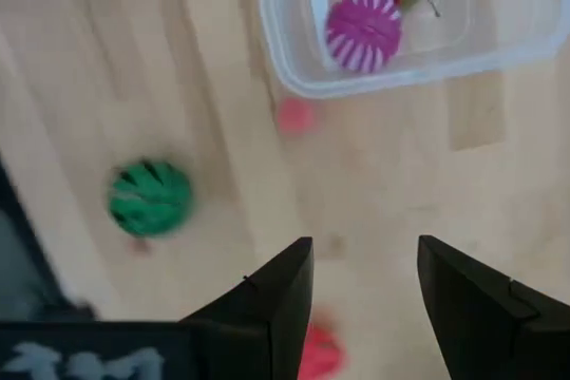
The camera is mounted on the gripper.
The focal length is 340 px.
Operator: Suppose the arm on whichever side of the frame is closer handles the watermelon ball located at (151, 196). Is that the left-side arm?
Robot: yes
Operator: If the camera pans right, does the watermelon ball leave the frame later or earlier than whatever is at the centre right now?
Robot: earlier
Operator: Sweeping a ruler's edge bottom-to-top across the picture, which object does it meet first, the watermelon ball or the round pink toy fruit located at (364, 32)?
Robot: the watermelon ball
